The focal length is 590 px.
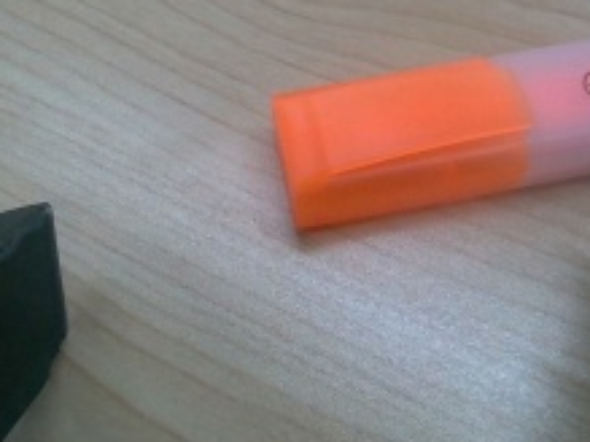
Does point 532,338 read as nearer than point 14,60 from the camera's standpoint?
Yes

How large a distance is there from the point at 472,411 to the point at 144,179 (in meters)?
0.07

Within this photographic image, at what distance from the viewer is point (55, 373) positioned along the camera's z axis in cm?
9.4

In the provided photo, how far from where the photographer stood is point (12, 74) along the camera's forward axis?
0.387 ft

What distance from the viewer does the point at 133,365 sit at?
0.10m

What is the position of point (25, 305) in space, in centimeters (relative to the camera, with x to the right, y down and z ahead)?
(-3.4, 1.1, 7.5)

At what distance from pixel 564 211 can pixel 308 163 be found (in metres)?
0.05

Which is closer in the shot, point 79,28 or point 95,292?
point 95,292

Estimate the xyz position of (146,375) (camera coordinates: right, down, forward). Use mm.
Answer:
(-23, 24, 94)

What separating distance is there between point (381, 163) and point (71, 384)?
6.0 cm

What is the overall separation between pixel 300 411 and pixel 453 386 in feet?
0.08

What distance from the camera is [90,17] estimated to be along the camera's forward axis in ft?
0.41

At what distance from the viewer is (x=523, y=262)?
10.1 cm

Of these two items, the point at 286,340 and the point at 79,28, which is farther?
the point at 79,28

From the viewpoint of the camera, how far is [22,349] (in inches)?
2.95

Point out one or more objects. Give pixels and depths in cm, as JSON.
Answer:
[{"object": "orange-capped highlighter pen", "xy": [588, 122], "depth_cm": 9.8}]

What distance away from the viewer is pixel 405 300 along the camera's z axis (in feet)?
0.32

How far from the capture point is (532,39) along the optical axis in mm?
121
